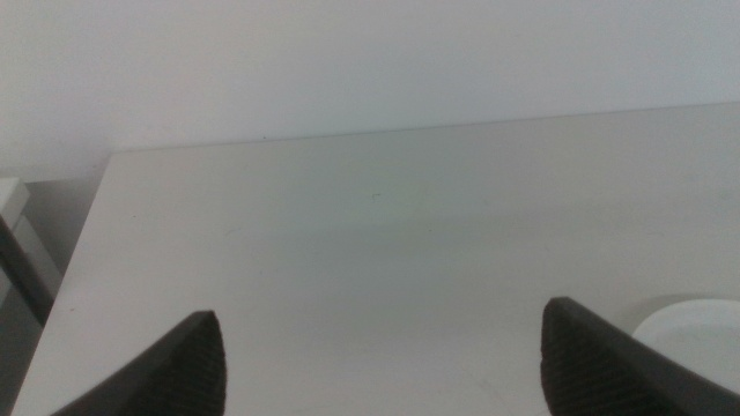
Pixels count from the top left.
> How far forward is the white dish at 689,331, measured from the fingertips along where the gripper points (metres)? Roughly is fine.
0.26
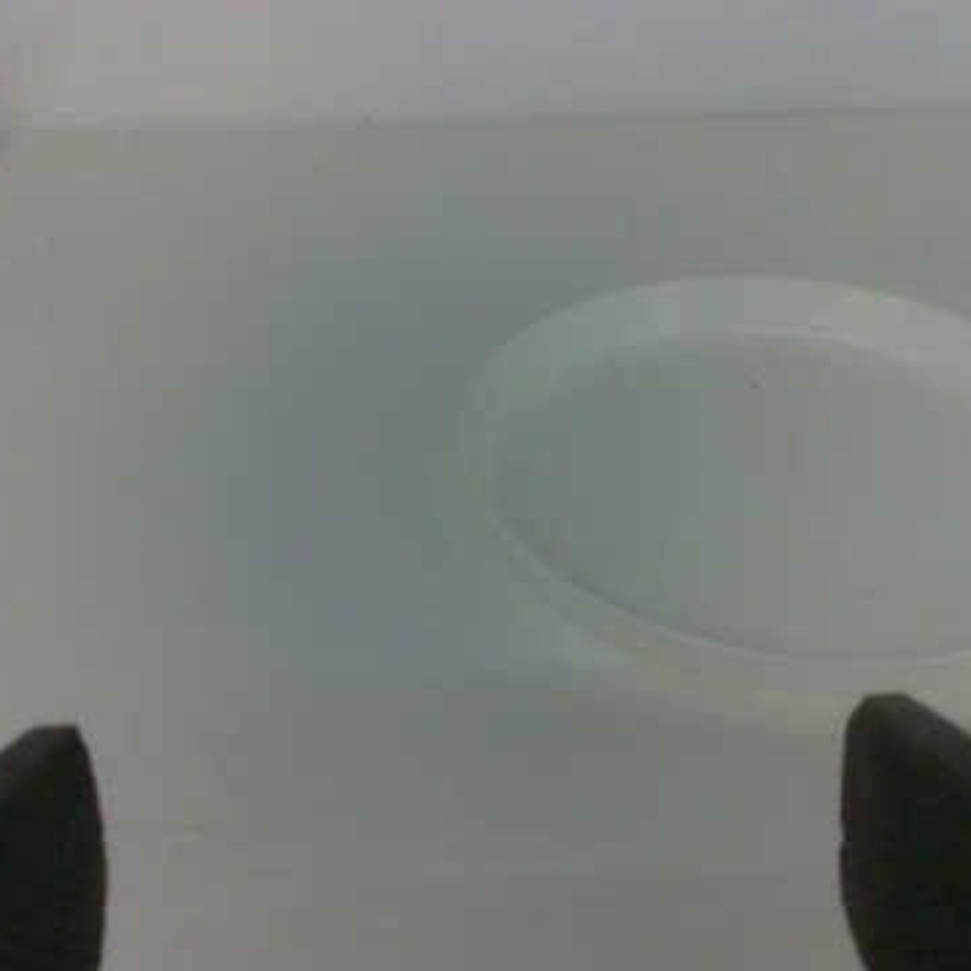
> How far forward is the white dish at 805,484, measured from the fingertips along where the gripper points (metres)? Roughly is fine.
0.24
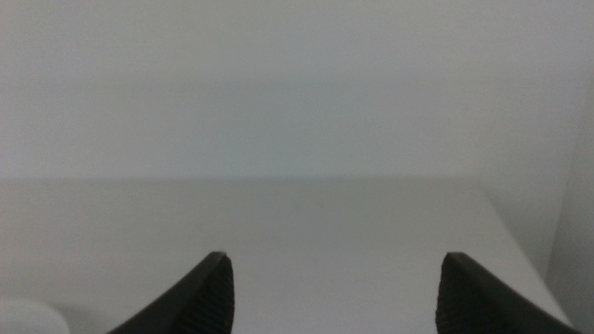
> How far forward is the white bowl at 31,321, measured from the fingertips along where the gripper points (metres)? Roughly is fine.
0.21
